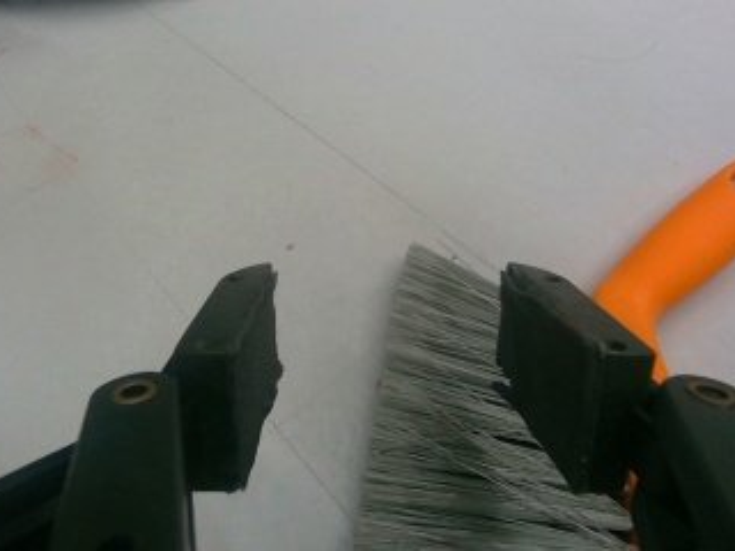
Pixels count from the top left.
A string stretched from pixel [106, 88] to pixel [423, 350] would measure 0.204 m.
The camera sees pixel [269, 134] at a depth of 0.220 m.
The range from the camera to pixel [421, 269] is 0.179 m.
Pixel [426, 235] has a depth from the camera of 0.188 m.
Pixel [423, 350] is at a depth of 0.161 m.
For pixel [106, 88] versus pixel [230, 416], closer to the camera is pixel [230, 416].
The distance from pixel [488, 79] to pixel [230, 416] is 0.223 m.
